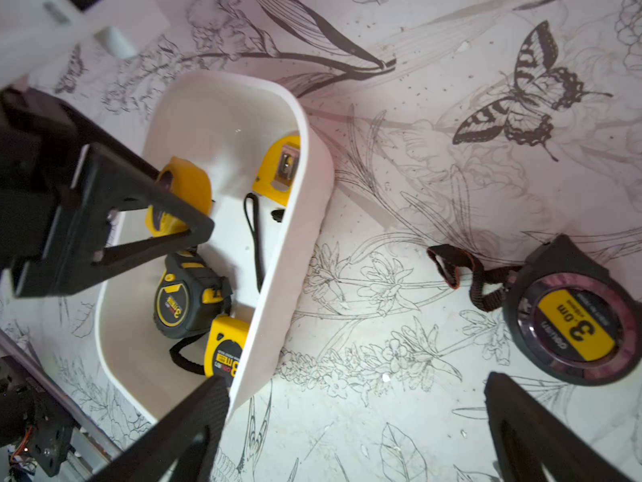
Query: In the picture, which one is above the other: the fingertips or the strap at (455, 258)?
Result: The strap at (455, 258).
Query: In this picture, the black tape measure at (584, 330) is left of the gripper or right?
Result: Right.
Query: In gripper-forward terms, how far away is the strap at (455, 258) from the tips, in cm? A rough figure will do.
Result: 9 centimeters.
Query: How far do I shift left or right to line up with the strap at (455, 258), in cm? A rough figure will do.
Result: 6 centimeters to the right.
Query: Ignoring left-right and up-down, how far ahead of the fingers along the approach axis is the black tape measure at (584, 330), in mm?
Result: 39 millimeters.
